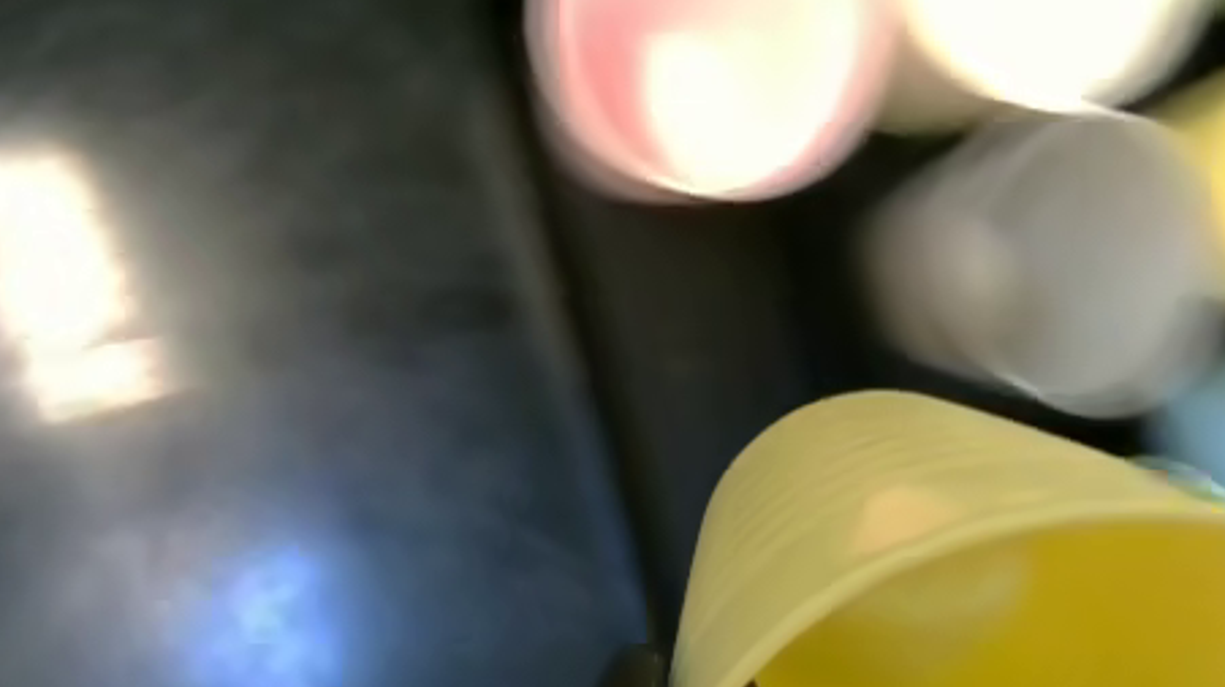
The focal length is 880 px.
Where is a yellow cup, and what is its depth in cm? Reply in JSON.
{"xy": [1082, 682], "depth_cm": 12.3}
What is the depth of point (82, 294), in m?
0.254
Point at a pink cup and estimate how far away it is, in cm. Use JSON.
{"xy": [715, 61], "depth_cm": 19.6}
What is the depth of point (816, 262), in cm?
28.6
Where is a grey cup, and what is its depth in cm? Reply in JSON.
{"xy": [1055, 251], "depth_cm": 23.1}
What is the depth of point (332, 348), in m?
0.270
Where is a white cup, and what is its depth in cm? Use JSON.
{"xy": [1041, 17], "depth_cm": 21.4}
